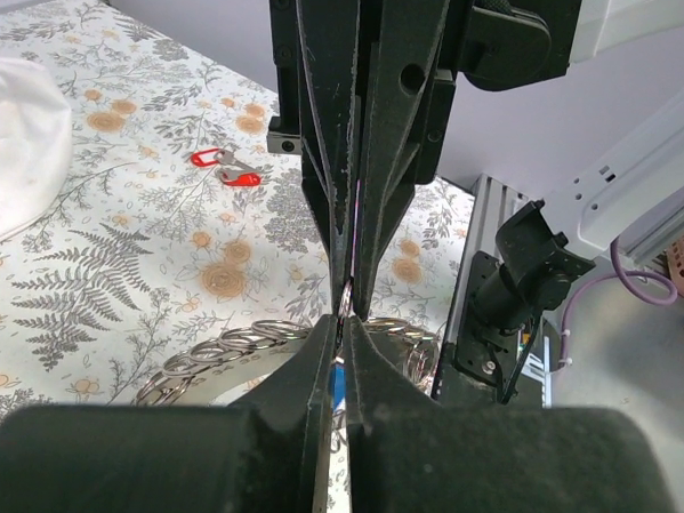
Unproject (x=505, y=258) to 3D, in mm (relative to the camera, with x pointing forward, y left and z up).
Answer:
(458, -170, -3)

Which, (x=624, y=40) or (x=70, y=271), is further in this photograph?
(x=70, y=271)

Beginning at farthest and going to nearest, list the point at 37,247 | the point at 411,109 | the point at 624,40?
the point at 37,247, the point at 624,40, the point at 411,109

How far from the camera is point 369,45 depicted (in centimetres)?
14.1

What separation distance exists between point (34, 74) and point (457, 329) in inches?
20.31

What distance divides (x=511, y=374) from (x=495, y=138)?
0.411 m

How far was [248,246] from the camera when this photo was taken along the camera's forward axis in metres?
0.483

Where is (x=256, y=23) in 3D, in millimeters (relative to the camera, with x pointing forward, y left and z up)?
(717, 137, 373)

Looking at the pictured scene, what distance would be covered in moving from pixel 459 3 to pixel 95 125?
19.59 inches

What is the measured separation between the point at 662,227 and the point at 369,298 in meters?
0.755

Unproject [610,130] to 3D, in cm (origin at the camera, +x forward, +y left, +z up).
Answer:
(66.1, -40.4, 18.9)

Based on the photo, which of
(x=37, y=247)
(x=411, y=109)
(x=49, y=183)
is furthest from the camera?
(x=49, y=183)

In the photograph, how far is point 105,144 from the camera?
0.512m

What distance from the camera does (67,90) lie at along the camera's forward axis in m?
0.551

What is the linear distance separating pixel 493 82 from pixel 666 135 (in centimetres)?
20.2

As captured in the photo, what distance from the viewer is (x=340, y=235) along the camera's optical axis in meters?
0.146

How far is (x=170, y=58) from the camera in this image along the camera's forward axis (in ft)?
2.219

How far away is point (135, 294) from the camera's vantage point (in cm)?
40.1

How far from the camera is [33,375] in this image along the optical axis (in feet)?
1.081

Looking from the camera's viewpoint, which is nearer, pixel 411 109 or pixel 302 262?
pixel 411 109

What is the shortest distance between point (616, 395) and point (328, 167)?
1.749 feet

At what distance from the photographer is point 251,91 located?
69.1 cm

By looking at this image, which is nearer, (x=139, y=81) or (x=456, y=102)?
(x=139, y=81)
